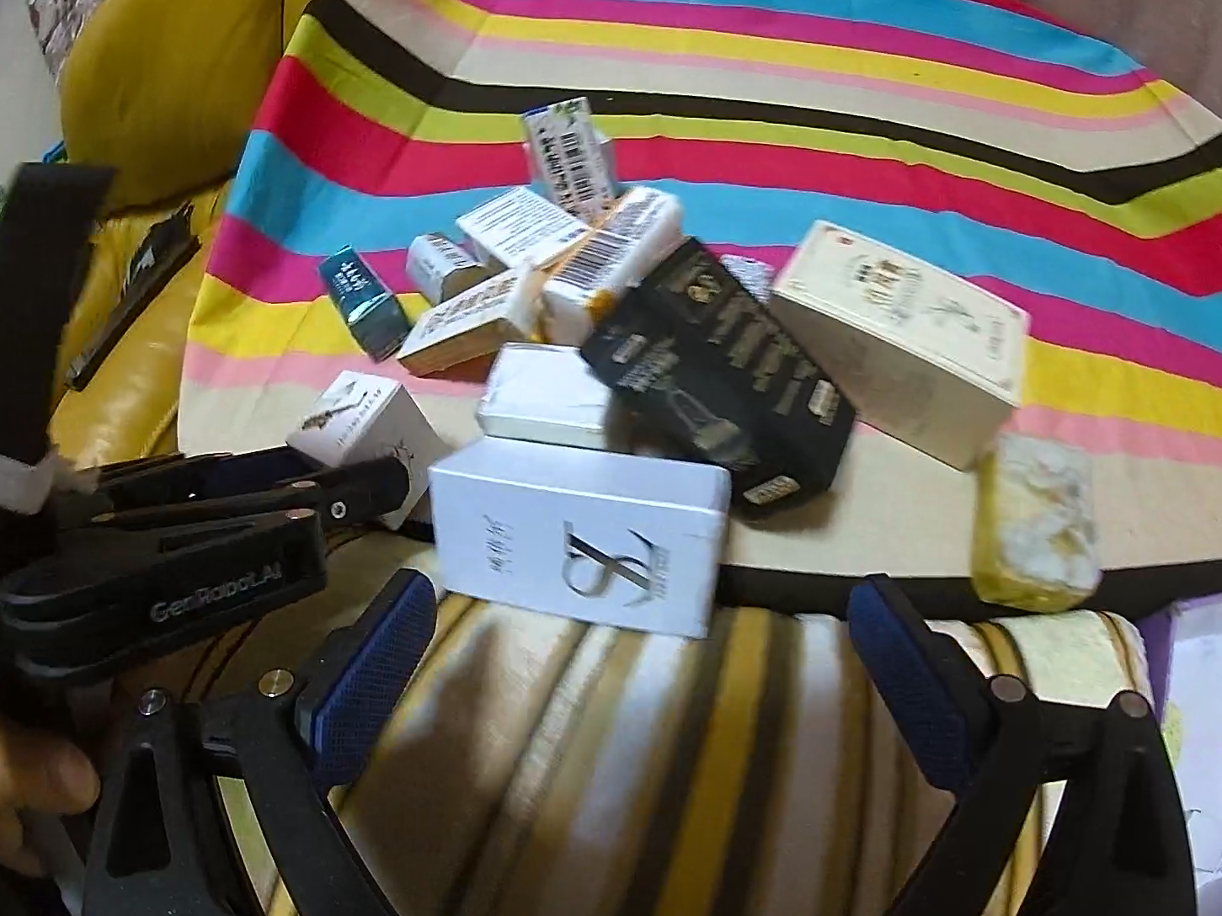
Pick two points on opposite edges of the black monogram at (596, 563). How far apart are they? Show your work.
Real size ≈ 2.4 cm
Opposite edges: (565, 559), (654, 571)
Size in the image = √((654 - 565)² + (571 - 559)²) = 90 px
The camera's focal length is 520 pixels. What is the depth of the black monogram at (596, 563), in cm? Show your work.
Depth = focal length · real size / size in the image = 520 · 2.4 / 90 = 13.9 cm
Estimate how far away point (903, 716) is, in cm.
7.3
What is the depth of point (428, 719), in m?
0.104
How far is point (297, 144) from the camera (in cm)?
25.9
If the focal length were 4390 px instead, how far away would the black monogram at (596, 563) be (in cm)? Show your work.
Depth = focal length · real size / size in the image = 4390 · 2.4 / 90 = 117.1 cm
